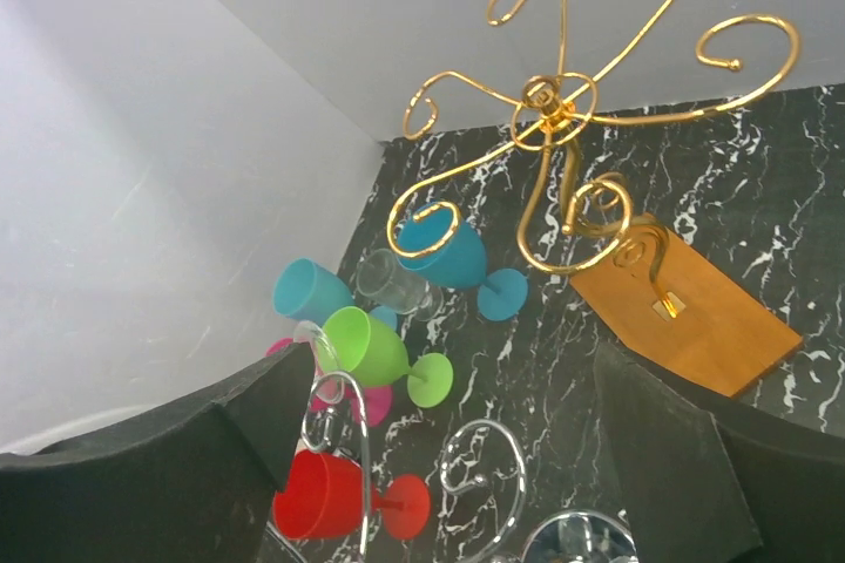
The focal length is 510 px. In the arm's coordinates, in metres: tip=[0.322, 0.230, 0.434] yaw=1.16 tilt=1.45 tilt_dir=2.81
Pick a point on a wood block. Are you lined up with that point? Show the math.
Wood block: at (727, 340)
Going straight down, the gripper lands at: (720, 511)
Offset right in the picture: about 0.048 m
Offset up in the picture: about 0.143 m
Picture right, in the arm's axes = (cos(yaw), sin(yaw)) = (cos(1.16), sin(1.16)) = (0.399, 0.917)
Picture up, in the arm's axes = (-sin(yaw), cos(yaw)) = (-0.917, 0.399)
Move = offset right * picture right + offset up * picture up = 0.048 * (0.399, 0.917) + 0.143 * (-0.917, 0.399) = (-0.112, 0.101) m
Goal = tip + move = (0.322, 0.230) + (-0.112, 0.101) = (0.210, 0.331) m
Length of the move = sqrt((-0.112)^2 + 0.101^2) = 0.151 m
Lined up (within 0.02 m)? 0.151 >= 0.02, so no
